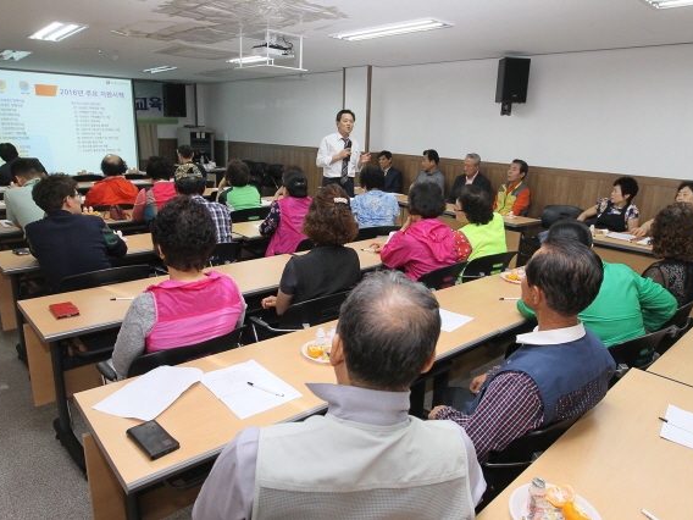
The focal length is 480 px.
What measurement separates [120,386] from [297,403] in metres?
0.63

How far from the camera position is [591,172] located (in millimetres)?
6014

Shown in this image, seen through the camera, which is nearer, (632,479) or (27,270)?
(632,479)

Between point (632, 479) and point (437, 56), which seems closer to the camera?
point (632, 479)

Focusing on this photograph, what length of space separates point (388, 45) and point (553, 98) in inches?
89.8

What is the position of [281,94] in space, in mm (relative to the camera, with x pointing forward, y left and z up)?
(10308, 1407, 3573)

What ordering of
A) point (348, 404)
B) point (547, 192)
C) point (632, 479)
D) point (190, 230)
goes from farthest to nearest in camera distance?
1. point (547, 192)
2. point (190, 230)
3. point (632, 479)
4. point (348, 404)

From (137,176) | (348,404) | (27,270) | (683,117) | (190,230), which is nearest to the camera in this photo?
(348,404)

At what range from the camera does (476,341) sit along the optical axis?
2186 millimetres

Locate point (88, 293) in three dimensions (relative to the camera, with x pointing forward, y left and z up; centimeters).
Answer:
(260, 140, -18)

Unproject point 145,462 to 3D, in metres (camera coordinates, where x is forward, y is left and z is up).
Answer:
(1.30, 0.55, -0.55)

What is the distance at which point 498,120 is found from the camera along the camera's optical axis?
269 inches

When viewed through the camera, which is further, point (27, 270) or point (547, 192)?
point (547, 192)

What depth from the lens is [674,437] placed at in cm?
151

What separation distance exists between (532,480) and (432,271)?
190 cm

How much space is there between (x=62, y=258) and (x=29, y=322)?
808mm

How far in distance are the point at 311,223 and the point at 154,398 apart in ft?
4.14

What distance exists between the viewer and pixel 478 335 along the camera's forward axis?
2236mm

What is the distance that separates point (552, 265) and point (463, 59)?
249 inches

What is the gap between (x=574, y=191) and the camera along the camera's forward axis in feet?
20.4

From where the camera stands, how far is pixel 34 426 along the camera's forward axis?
2.74m

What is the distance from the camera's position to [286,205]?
394cm

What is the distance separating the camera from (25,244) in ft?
15.9
